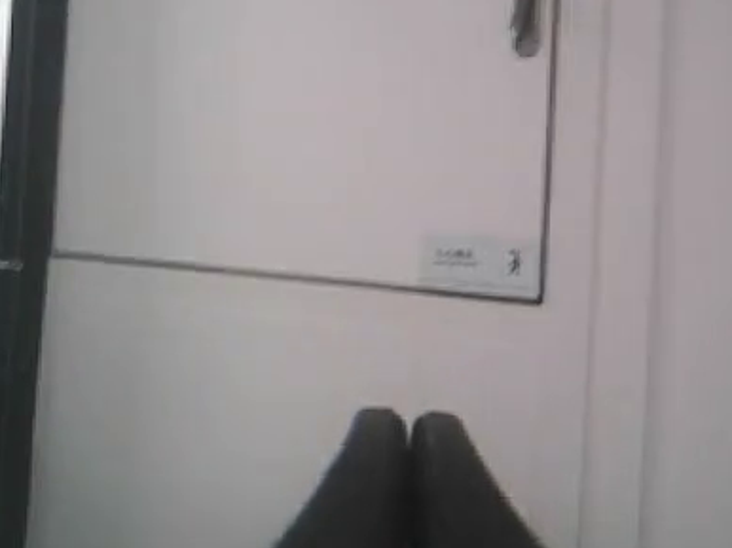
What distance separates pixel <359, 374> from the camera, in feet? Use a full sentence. By my estimate, pixel <359, 374> is 4.1 ft from the camera.
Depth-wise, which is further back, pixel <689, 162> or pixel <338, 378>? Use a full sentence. Of the pair pixel <689, 162> and pixel <338, 378>, the one farther out is pixel <338, 378>.
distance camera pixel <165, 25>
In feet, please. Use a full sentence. The camera depth at pixel <165, 25> is 4.6 ft.
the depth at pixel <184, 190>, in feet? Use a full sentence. The camera is separated from pixel <184, 190> by 4.6 ft.
